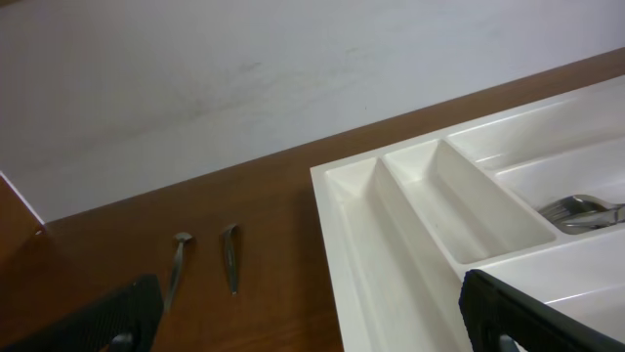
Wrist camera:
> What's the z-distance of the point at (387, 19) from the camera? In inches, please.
Approx. 21.7in.
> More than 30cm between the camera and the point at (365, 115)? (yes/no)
Yes.
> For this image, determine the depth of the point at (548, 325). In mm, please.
Approx. 62mm.
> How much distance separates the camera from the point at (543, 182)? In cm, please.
Approx. 32.5cm.
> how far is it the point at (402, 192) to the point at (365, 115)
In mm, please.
Approx. 318mm.
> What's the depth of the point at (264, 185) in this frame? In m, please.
Approx. 0.546m.
